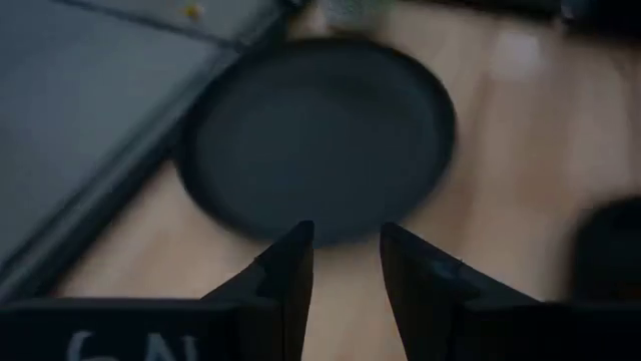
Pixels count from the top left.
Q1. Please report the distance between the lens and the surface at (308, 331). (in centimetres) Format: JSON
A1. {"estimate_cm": 22.0}

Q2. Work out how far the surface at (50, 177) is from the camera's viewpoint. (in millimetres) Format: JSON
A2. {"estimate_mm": 286}

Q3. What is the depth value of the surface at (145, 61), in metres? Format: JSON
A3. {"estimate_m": 0.367}

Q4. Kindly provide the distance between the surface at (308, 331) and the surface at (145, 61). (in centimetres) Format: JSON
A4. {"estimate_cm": 34.0}

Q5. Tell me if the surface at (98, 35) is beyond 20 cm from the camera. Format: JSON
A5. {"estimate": true}

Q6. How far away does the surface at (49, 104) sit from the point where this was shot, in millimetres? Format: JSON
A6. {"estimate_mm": 338}

